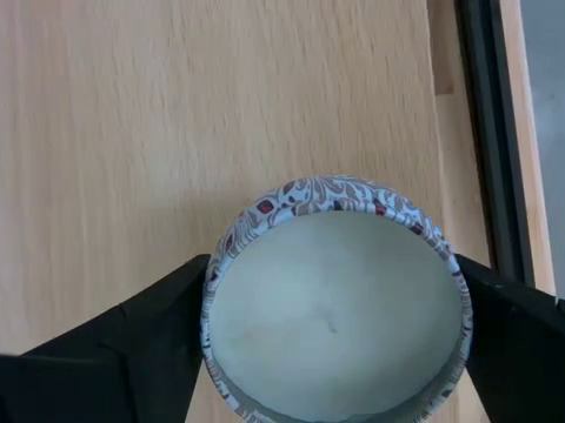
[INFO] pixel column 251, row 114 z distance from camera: 5.0 inches
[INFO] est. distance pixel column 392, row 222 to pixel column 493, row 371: 1.5 inches
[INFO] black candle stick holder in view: No
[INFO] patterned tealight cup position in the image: column 336, row 317
